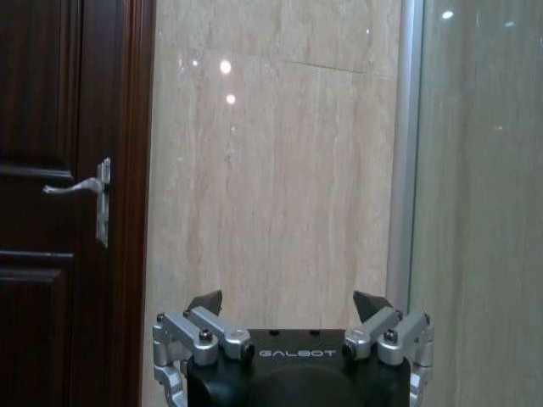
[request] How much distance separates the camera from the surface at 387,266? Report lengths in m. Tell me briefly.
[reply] The estimated depth of the surface at 387,266 from the camera is 0.565 m.
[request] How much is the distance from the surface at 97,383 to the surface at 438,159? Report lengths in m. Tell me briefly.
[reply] Measured in 3D, the distance from the surface at 97,383 to the surface at 438,159 is 0.806 m.
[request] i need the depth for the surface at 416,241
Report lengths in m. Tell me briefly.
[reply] Looking through the camera, the surface at 416,241 is about 0.554 m away.
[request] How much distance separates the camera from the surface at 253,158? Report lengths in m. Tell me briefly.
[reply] Measured from the camera, the surface at 253,158 is 0.534 m away.
